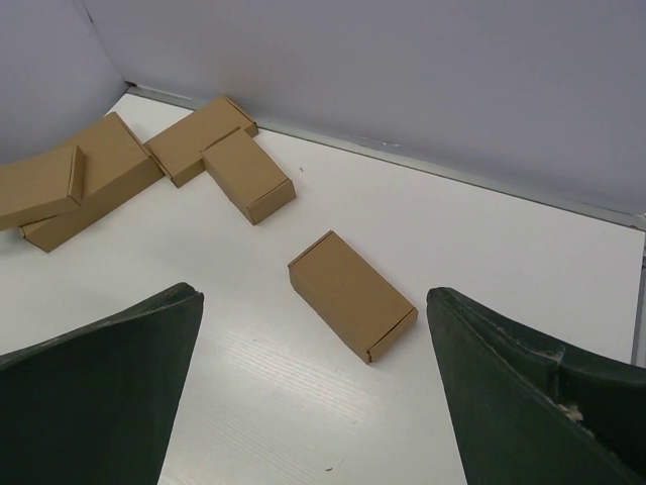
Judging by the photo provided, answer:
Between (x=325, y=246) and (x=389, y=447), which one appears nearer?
(x=389, y=447)

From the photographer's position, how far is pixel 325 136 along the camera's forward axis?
2.634 feet

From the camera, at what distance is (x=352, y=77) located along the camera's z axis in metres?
0.672

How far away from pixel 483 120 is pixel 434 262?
239mm

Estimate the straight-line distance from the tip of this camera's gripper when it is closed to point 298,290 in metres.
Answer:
0.478

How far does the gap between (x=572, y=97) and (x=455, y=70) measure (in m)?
0.162

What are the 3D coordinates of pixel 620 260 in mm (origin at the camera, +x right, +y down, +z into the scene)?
(457, 32, 597)

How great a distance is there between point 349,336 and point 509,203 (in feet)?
1.190

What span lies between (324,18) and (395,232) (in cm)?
35.3

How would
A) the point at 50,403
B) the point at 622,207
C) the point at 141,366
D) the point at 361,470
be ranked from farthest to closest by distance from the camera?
the point at 622,207 > the point at 361,470 > the point at 141,366 > the point at 50,403

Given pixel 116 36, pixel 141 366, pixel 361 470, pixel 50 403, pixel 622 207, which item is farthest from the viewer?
pixel 116 36

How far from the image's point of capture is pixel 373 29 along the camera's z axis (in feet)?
1.907

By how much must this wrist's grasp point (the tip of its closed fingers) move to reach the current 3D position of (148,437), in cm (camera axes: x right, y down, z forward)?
(-4.3, 3.4, -4.5)

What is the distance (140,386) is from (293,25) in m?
0.659

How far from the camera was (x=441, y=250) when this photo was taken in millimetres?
641

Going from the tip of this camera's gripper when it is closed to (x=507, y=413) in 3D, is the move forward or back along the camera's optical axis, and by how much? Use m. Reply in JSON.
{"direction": "back", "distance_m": 0.063}

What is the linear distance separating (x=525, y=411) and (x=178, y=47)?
2.964 ft

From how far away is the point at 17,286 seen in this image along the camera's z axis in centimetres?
71.0

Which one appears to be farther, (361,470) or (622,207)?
(622,207)

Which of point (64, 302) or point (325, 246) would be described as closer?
point (325, 246)

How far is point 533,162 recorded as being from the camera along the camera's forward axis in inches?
25.75

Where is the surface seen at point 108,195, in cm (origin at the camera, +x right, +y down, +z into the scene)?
(-40.1, -8.3, 74.5)

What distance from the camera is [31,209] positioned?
683mm

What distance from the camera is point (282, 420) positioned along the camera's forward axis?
0.540 m

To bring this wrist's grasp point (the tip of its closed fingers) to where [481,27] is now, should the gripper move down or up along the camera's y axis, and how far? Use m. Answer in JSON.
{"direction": "up", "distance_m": 0.294}

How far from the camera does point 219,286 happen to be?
65.7cm

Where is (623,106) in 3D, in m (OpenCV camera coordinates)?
(0.400, -0.175, 0.518)
